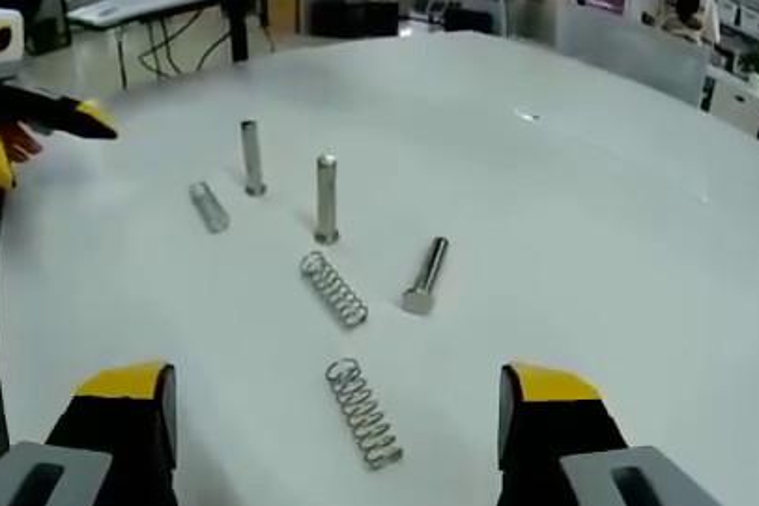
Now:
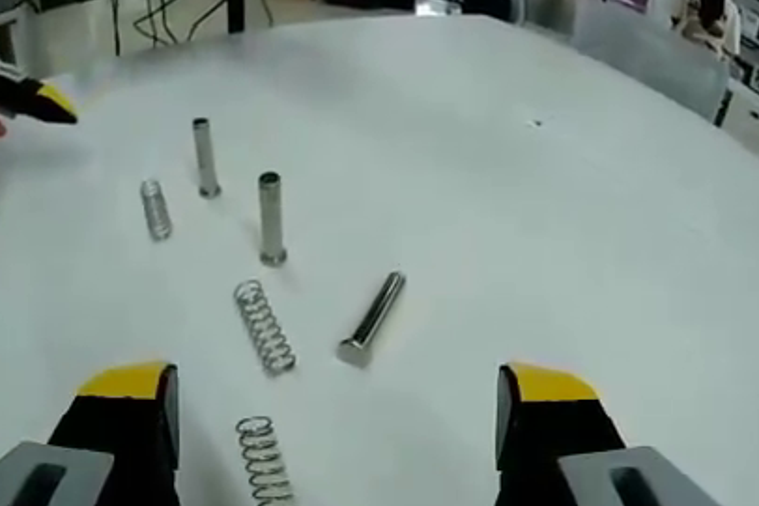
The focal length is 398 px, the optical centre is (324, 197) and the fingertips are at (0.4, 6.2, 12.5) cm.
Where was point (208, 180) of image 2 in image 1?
[254, 179]
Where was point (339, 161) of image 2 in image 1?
[368, 158]
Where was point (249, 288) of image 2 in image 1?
[314, 259]
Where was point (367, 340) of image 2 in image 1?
[427, 287]
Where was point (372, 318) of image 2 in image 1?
[428, 269]
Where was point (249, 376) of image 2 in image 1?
[325, 332]
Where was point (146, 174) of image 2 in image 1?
[192, 179]
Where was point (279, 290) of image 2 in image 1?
[339, 260]
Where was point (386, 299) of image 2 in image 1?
[436, 256]
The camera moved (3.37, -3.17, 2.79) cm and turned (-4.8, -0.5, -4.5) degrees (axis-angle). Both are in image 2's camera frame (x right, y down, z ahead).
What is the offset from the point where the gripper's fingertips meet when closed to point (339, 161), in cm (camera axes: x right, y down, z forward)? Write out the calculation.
In image 1: (368, 158)
Lens distortion: small
With the camera's turn undone = (368, 158) rotated by (4.8, 0.5, 4.5) degrees = (376, 128)
Shift in x = 376 − 339 = 37 px
Pixels from centre = 376 − 324 = 52 px
Depth = (focal length × move right − pixels from centre × move ahead) / shift = (398 × 3.37 − 52 × 2.79) / 37 = (1341.26 − 145.08) / 37 = 1196.18 / 37 = 32.3 cm
Right of the camera = (x − centre x) × depth / focal length = (339 − 324) × 32.3 / 398 = 1.2 cm
Down from the camera = (y − centre y) × depth / focal length = (161 − 197) × 32.3 / 398 = -2.9 cm
Offset = (right, down, depth) − fingertips = (1.2, -2.9, 32.3) − (0.4, 6.2, 12.5) = (0.8, -9.1, 19.8) cm
Between the fingers? no
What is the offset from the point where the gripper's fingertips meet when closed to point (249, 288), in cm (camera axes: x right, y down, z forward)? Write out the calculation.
In image 1: (314, 259)
Lens distortion: small
With the camera's turn undone = (314, 259) rotated by (4.8, 0.5, 4.5) degrees = (314, 224)
Shift in x = 314 − 249 = 65 px
Pixels from centre = 314 − 324 = -10 px
Depth = (focal length × move right − pixels from centre × move ahead) / shift = (398 × 3.37 − (-10) × 2.79) / 65 = (1341.26 − (-27.9)) / 65 = 1369.16 / 65 = 21.1 cm
Right of the camera ≈ -4.1 cm
Down from the camera ≈ 5.0 cm
Offset = (right, down, depth) − fingertips = (-4.1, 5.0, 21.1) − (0.4, 6.2, 12.5) = (-4.5, -1.2, 8.6) cm
Between the fingers? no
